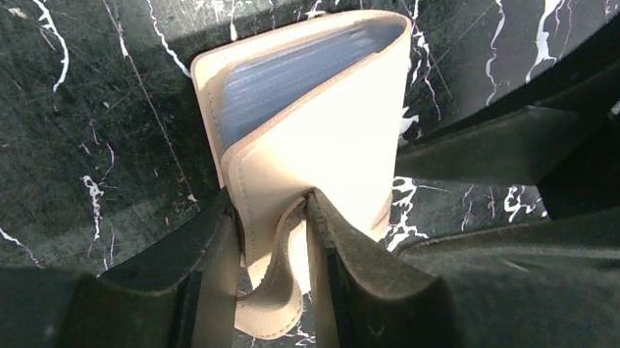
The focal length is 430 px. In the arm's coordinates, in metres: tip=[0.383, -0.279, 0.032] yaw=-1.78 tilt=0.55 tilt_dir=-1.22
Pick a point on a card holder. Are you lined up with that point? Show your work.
Card holder: at (299, 87)
Going straight down, the gripper lands at: (248, 163)
Gap right in the picture ≈ 0.008 m
Gap up in the picture ≈ 0.040 m
Picture right, in the arm's axes = (cos(yaw), sin(yaw)) = (cos(-1.78), sin(-1.78)) = (-0.208, -0.978)
Picture up, in the arm's axes = (-sin(yaw), cos(yaw)) = (0.978, -0.208)
Move = gap right × picture right + gap up × picture up = 0.008 × (-0.208, -0.978) + 0.040 × (0.978, -0.208) = (0.037, -0.016) m
Goal = tip + move = (0.383, -0.279) + (0.037, -0.016) = (0.420, -0.295) m
Distance to move = √(0.037² + (-0.016)²) = 0.040 m
Lined up (within 0.02 m)? 0.040 ≥ 0.02, so no
